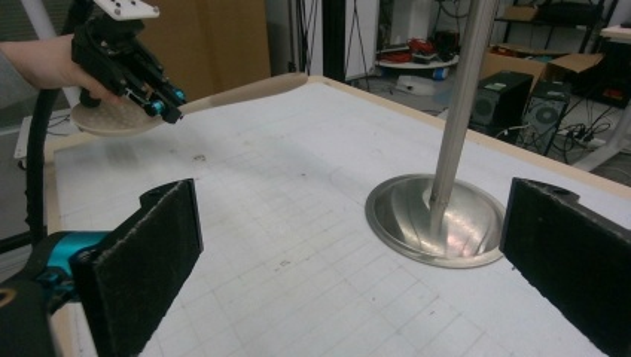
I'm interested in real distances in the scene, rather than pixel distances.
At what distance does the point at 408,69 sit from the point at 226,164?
8.955 feet

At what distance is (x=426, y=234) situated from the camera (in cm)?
30.6

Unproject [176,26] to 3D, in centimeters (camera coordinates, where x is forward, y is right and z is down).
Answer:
(171.4, -73.9, -81.0)

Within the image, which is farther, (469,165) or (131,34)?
(469,165)

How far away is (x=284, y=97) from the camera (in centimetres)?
65.7

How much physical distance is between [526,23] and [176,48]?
2726mm

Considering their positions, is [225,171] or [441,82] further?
[441,82]

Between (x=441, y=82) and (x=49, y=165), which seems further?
(x=441, y=82)

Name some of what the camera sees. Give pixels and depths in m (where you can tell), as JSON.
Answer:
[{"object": "spoon", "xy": [246, 91]}, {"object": "metal stand", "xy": [435, 219], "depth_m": 0.322}]

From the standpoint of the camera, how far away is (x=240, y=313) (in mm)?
248

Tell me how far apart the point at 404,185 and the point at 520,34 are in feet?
10.69

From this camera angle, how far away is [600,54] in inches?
87.45

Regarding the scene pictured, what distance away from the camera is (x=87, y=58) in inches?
13.81

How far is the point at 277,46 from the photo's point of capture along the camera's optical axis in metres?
2.34

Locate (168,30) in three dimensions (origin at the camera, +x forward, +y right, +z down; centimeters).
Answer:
(170.6, -77.5, -78.3)

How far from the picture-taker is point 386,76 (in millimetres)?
2943

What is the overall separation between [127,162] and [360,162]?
323 millimetres

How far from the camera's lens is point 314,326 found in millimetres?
237
